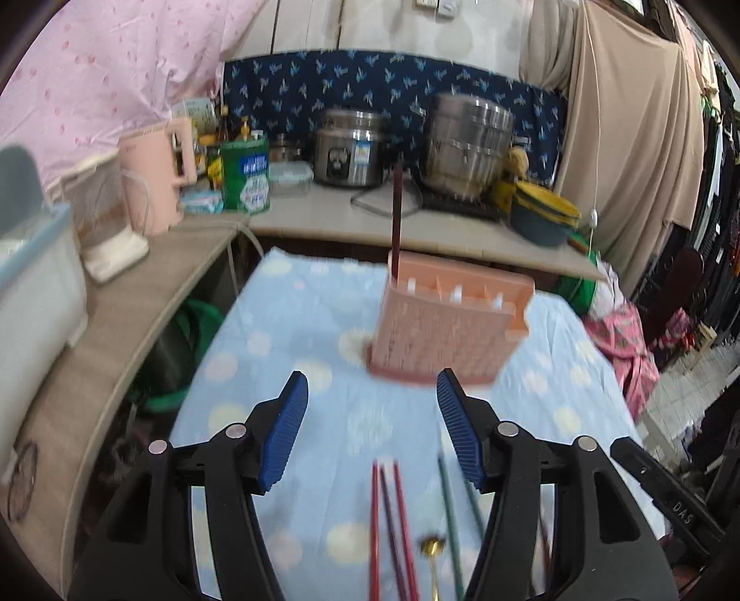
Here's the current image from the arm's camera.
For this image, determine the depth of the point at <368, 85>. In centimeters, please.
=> around 86.2 cm
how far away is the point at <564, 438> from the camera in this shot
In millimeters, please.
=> around 294 mm
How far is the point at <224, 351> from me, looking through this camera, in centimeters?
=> around 34.4 cm
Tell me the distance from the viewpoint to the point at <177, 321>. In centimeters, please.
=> around 54.9 cm
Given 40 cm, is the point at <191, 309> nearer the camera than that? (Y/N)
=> N
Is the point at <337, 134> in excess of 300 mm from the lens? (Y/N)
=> Y
